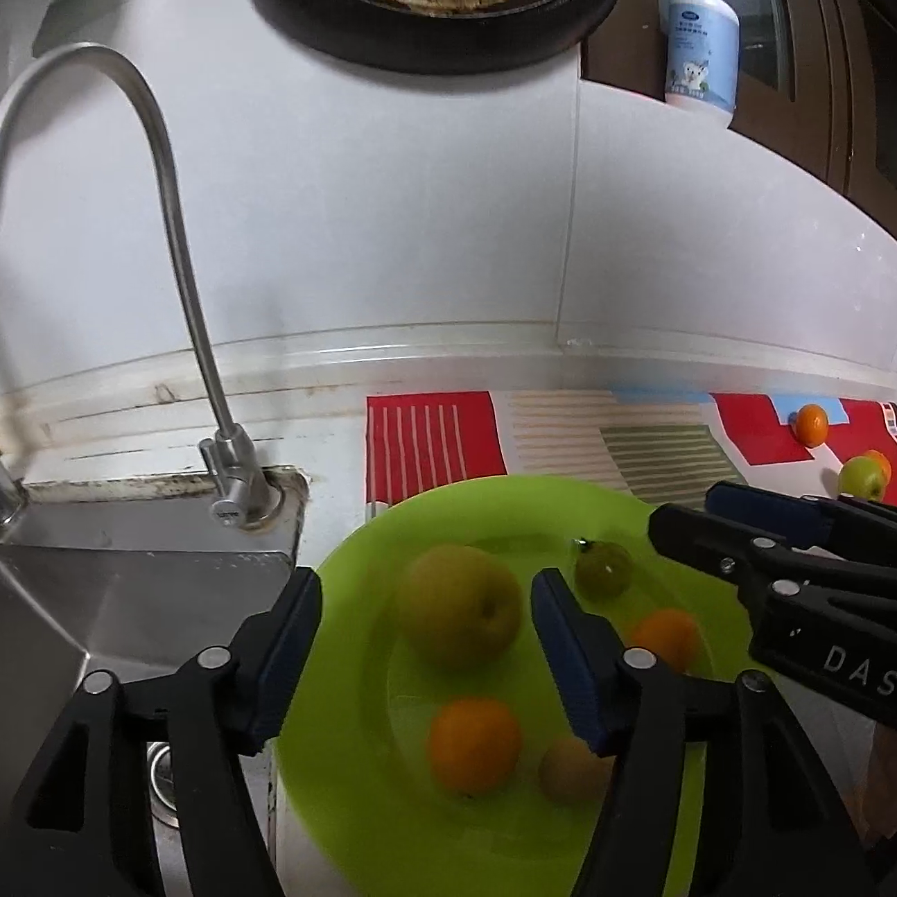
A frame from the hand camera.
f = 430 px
Width across the yellow pear, please. (Unit: millimeters)
50 mm
Work out how far the sink is from the camera's viewpoint. (Unit: millimeters)
265 mm
What depth would a depth sensor at the camera report for the green plate, in millimeters?
216 mm
